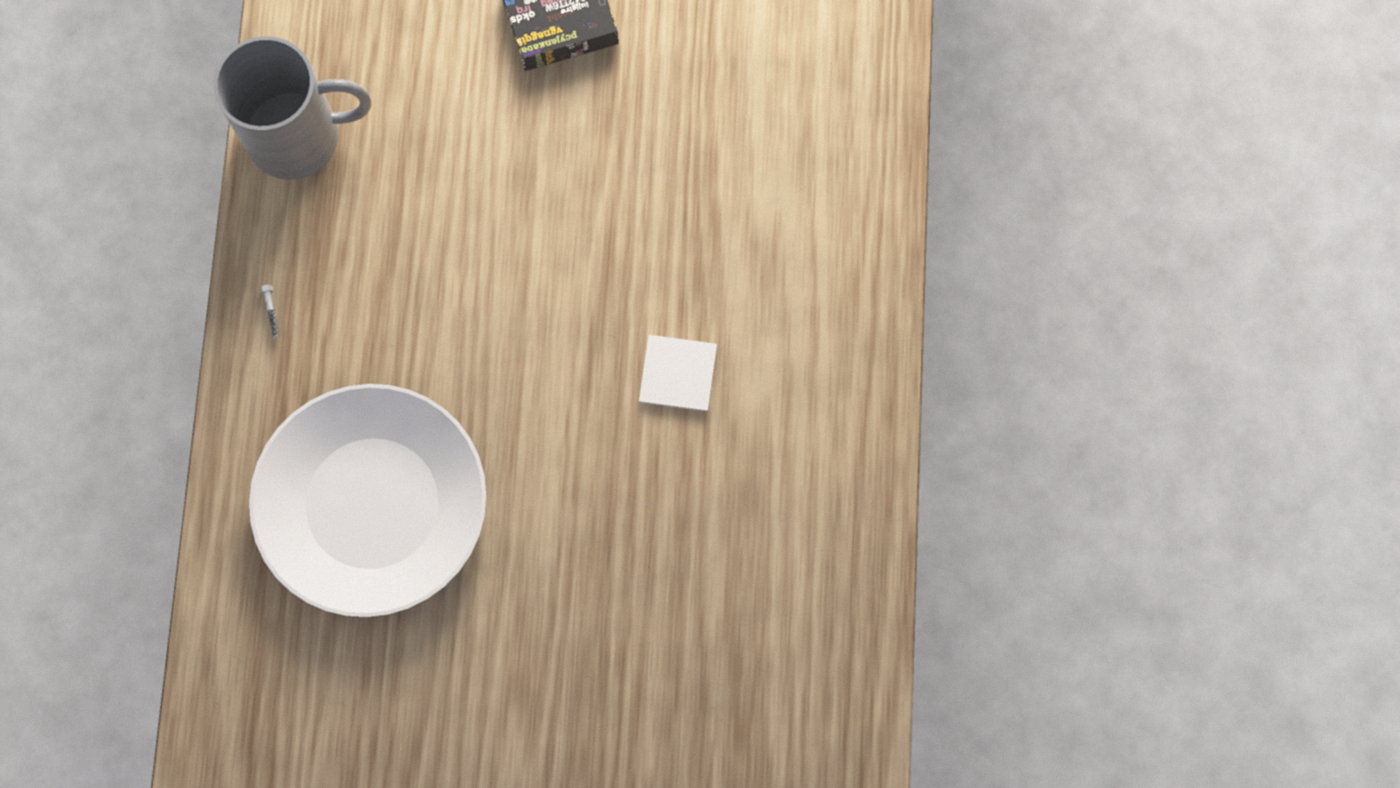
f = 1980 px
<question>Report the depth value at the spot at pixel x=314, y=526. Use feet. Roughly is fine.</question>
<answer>5</answer>
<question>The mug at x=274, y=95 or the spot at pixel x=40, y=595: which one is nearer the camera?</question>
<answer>mug at x=274, y=95</answer>
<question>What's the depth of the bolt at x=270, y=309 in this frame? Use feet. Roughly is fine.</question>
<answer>5</answer>
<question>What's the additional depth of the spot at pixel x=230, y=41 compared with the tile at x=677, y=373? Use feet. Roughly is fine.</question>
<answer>3</answer>
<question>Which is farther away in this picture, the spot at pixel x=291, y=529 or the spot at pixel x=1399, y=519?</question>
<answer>spot at pixel x=1399, y=519</answer>
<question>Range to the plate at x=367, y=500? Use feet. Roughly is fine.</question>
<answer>5</answer>
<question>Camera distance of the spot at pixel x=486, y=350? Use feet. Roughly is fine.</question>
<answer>5</answer>
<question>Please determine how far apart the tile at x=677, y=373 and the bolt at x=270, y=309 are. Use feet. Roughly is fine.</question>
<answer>1</answer>
